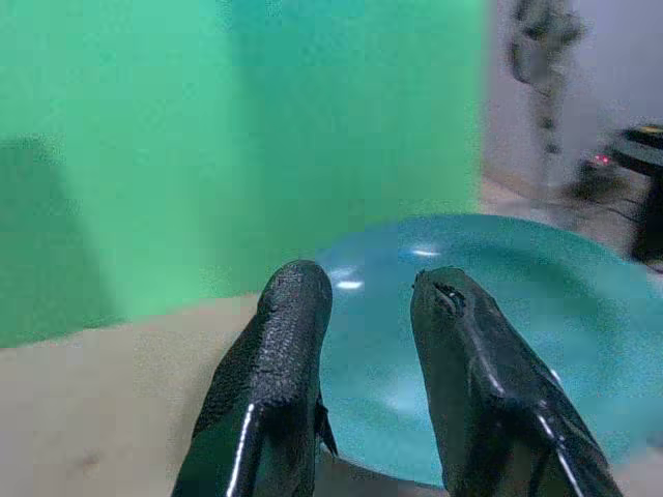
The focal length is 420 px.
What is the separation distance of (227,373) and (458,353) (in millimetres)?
38

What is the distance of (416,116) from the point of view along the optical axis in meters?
0.385

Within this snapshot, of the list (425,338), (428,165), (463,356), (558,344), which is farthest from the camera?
(428,165)

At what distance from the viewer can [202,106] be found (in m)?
0.338

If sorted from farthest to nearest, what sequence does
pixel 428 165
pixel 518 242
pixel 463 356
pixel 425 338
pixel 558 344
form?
1. pixel 428 165
2. pixel 518 242
3. pixel 558 344
4. pixel 425 338
5. pixel 463 356

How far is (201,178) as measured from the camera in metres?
0.362

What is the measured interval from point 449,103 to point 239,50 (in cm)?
19.0

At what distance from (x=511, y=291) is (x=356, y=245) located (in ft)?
0.409

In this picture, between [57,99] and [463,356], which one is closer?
[463,356]

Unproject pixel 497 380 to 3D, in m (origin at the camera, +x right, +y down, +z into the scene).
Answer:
(0.023, 0.019, 0.061)

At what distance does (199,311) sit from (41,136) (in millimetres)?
196

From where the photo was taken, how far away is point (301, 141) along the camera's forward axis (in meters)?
0.370

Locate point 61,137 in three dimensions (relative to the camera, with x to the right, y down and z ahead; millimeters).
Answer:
(-214, -88, 322)

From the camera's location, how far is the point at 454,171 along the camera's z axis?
1.368 feet

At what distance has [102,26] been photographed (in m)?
0.299

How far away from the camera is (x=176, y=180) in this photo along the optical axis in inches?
14.06

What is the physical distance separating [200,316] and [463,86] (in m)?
0.327

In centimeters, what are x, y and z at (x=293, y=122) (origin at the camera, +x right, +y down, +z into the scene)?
(-3.8, -11.0, 36.2)

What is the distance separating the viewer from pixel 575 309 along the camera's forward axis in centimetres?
25.1

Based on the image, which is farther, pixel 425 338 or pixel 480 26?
pixel 480 26

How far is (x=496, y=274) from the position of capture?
0.305 metres

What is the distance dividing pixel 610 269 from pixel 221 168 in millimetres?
298

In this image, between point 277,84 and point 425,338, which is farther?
point 277,84
